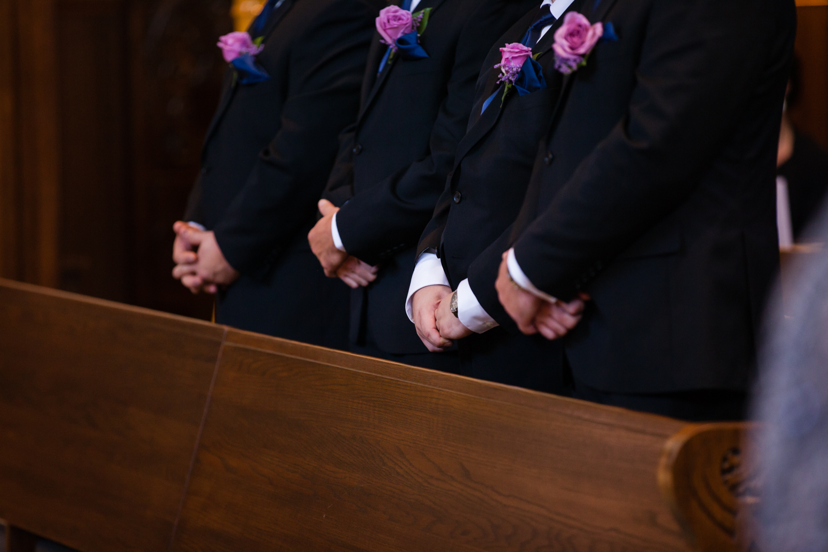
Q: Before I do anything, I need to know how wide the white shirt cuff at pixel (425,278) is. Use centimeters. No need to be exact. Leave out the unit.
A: 6
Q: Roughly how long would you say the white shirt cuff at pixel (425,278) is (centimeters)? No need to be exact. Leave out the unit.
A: 11
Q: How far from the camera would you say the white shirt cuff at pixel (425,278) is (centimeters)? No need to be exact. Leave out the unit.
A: 198
